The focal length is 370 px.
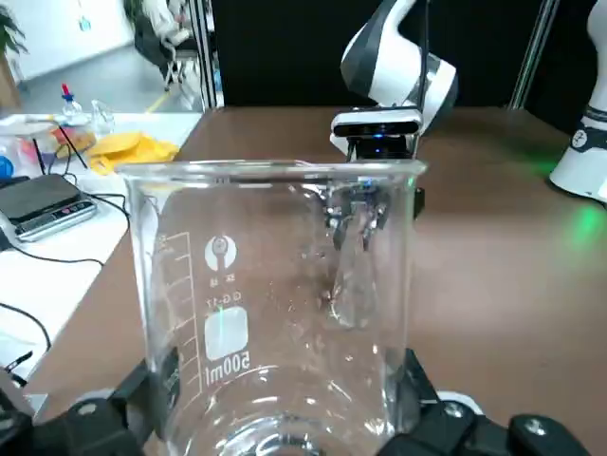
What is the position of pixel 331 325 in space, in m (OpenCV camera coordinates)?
(0.013, 0.046, 0.183)

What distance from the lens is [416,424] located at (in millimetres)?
98

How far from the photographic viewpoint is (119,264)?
631 mm

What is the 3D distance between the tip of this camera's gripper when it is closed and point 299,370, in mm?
27

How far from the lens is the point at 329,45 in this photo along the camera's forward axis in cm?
129.0

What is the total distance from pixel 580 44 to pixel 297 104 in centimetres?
93.5

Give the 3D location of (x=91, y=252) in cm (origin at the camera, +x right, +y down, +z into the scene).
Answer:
(-38.5, 3.4, 66.0)

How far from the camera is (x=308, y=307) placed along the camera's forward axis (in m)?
0.180

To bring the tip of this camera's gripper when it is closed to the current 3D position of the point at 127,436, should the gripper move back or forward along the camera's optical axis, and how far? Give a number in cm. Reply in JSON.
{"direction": "back", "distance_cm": 7.7}

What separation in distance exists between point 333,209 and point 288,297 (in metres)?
0.049

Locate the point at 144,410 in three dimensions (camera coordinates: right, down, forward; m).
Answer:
(-0.053, 0.059, 0.120)

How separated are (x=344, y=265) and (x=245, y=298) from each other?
0.160ft

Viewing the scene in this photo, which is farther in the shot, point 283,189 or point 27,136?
point 27,136

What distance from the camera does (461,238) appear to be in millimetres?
692

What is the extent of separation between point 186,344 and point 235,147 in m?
0.975

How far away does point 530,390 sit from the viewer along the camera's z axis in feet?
1.427

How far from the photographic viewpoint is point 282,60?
1.322 metres

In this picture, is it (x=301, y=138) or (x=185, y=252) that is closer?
(x=185, y=252)

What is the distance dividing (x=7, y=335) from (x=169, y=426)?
50.8 centimetres

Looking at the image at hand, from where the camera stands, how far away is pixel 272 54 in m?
1.309

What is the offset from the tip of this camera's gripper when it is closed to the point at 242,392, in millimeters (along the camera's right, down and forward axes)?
(-20, 21, 9)

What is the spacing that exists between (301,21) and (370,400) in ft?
4.392

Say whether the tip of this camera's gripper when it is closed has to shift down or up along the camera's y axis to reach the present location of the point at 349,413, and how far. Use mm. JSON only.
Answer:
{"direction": "down", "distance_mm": 34}

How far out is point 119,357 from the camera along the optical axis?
47.2 centimetres

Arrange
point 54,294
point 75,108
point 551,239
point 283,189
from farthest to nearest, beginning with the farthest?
point 75,108, point 551,239, point 54,294, point 283,189

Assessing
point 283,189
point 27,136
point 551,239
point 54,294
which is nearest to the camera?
point 283,189

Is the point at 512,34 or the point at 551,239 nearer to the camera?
the point at 551,239
